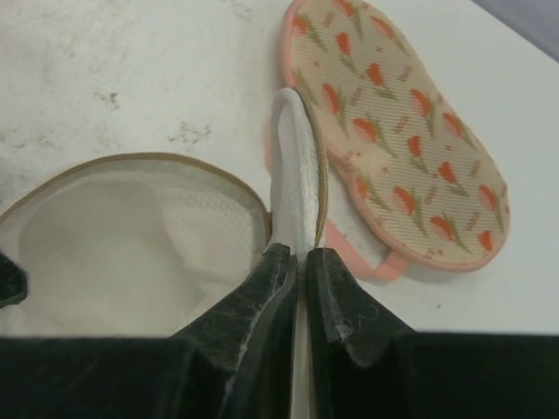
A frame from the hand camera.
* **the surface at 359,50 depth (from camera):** 0.46 m
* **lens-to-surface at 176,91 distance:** 0.42 m
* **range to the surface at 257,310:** 0.09 m
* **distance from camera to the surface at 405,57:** 0.48 m
